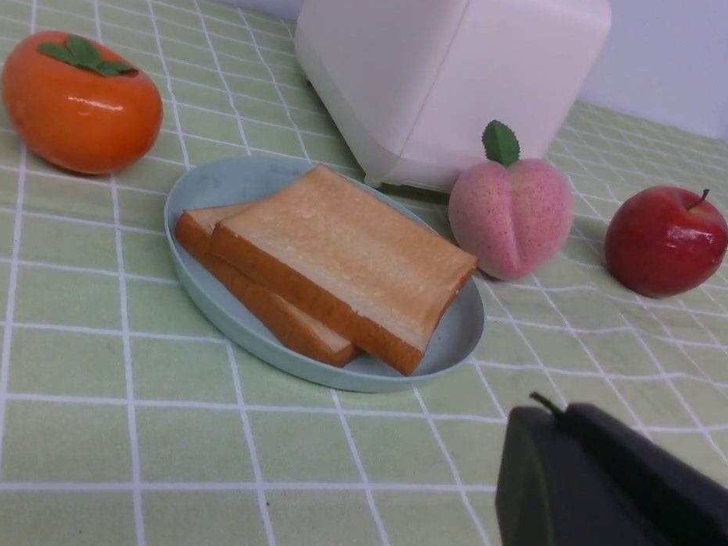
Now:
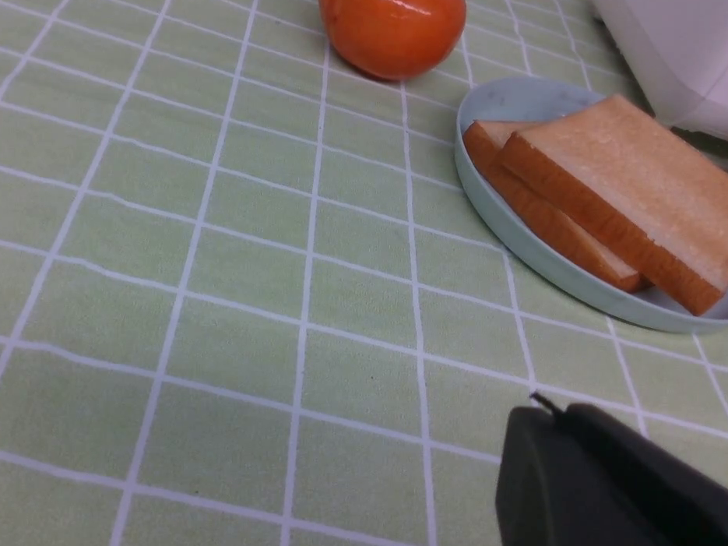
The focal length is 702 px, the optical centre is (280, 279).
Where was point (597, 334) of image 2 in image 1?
[323, 411]
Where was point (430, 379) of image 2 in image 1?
[148, 513]
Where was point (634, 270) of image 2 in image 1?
[347, 341]
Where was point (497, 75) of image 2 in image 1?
[214, 152]
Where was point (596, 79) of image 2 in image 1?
[311, 143]
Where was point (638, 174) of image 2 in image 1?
[339, 245]
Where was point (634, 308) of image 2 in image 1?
[351, 379]
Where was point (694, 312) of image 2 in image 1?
[404, 373]
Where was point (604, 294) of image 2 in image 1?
[323, 372]
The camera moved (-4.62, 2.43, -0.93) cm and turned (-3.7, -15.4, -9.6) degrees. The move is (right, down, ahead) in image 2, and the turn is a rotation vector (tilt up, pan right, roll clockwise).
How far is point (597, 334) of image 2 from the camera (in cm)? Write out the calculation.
Same point in image 1: (323, 411)
Lens distortion: small
With the camera's turn undone = (323, 411) rotated by (3.7, 15.4, 9.6) degrees = (498, 392)
Parallax in x = 498 - 597 = -99 px
Pixels from centre = 498 - 280 = 218 px
Depth = (focal length * move right - pixels from centre * move ahead) / parallax = (702 * (-4.62) - 218 * (-0.93)) / (-99) = (-3243.24 - (-202.74)) / (-99) = -3040.5 / (-99) = 30.7 cm
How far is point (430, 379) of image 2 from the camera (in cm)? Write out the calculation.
Same point in image 1: (148, 513)
Lens distortion: small
With the camera's turn undone = (148, 513) rotated by (3.7, 15.4, 9.6) degrees = (306, 451)
Parallax in x = 306 - 430 = -124 px
Pixels from centre = 306 - 280 = 26 px
Depth = (focal length * move right - pixels from centre * move ahead) / parallax = (702 * (-4.62) - 26 * (-0.93)) / (-124) = (-3243.24 - (-24.18)) / (-124) = -3219.06 / (-124) = 26.0 cm
